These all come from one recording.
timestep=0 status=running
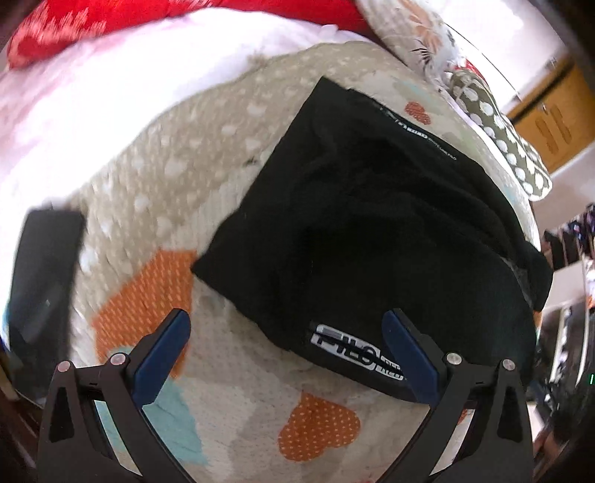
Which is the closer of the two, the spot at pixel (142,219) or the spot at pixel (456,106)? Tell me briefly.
The spot at pixel (142,219).
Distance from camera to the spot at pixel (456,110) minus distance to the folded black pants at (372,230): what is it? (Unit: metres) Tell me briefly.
Around 0.201 metres, I think.
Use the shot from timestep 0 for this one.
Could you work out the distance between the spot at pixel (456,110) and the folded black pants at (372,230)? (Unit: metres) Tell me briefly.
Looks like 0.498 metres.
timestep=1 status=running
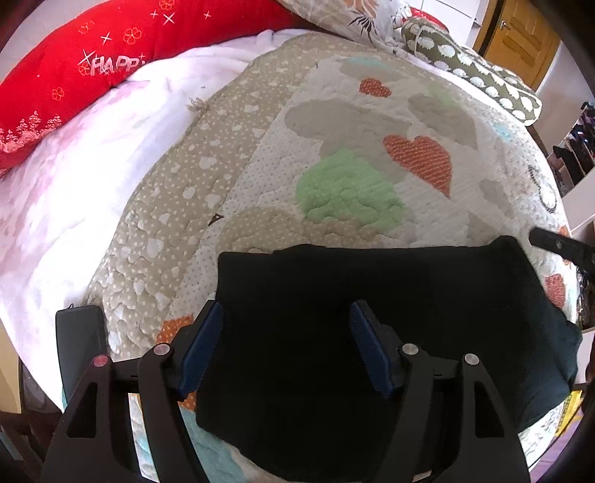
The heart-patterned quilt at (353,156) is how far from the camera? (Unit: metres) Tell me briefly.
It's about 0.209 metres away.
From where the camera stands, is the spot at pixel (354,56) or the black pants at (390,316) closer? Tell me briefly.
the black pants at (390,316)
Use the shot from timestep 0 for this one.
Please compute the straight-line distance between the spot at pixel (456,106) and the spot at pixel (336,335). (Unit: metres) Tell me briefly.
~0.595 metres
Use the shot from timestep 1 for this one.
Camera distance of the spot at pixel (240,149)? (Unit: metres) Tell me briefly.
About 0.213 metres.
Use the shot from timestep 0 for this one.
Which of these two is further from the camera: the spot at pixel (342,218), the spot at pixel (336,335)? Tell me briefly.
It's the spot at pixel (342,218).
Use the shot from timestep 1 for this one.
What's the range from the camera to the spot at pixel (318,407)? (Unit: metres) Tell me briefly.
Approximately 0.119 metres.
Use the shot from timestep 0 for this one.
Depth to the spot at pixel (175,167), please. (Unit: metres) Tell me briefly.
Estimated at 0.153 metres.
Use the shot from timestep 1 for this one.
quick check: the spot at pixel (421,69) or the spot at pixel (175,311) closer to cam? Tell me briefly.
Closer: the spot at pixel (175,311)
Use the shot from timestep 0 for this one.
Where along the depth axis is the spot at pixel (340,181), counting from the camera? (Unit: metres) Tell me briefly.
0.166 metres or so.
